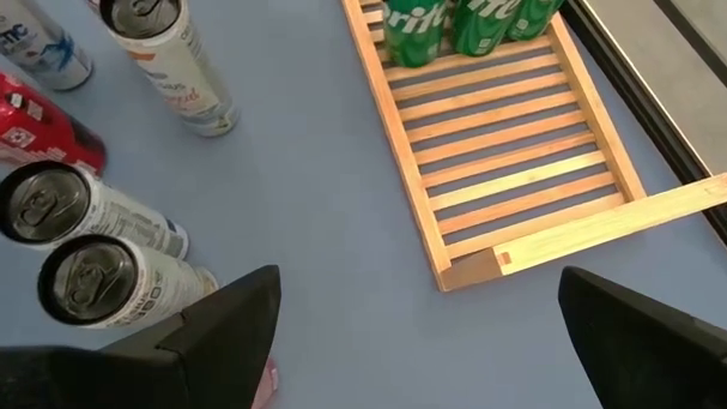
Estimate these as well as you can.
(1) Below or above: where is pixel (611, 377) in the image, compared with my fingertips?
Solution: below
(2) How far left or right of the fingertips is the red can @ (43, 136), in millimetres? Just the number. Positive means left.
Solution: +296
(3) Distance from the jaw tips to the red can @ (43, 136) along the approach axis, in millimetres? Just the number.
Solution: 224
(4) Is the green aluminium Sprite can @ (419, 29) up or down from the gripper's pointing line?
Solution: up
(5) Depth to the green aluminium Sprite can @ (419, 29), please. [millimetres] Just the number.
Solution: 403
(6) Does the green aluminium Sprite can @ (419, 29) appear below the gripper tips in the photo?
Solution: no
